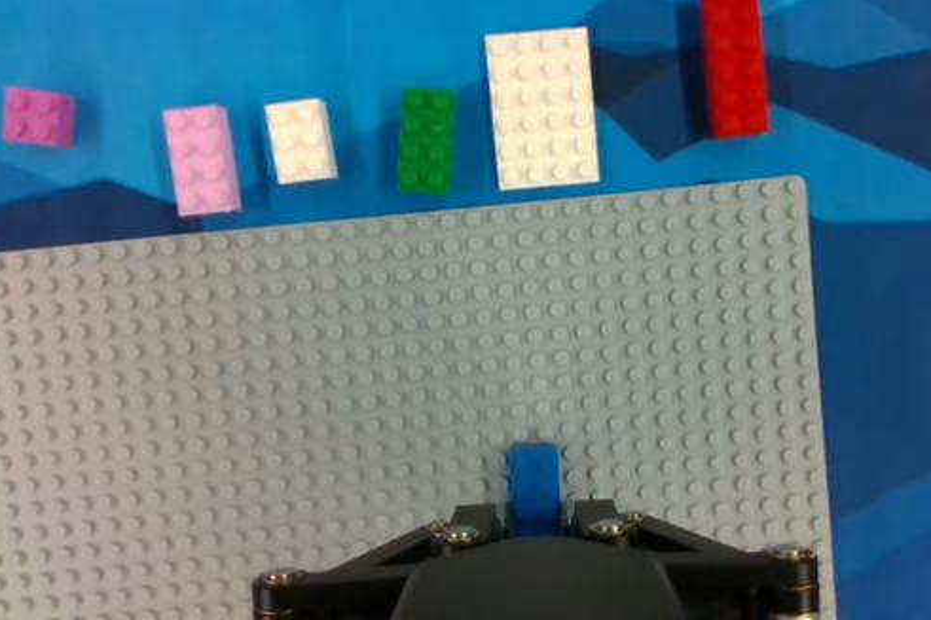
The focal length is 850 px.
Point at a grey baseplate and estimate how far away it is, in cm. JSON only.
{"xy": [310, 374], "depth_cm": 27.9}
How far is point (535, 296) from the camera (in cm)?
28.0
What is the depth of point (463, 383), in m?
0.281
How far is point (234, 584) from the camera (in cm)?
28.3
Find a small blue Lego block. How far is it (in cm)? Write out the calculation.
Pixel: (533, 476)
Endpoints: (509, 490), (560, 490)
Size in pixels = 560 - 509 = 51 px
True size ≈ 1.6 cm
Distance = focal length × true size / size in pixels = 850 × 1.6 / 51 = 26.7 cm
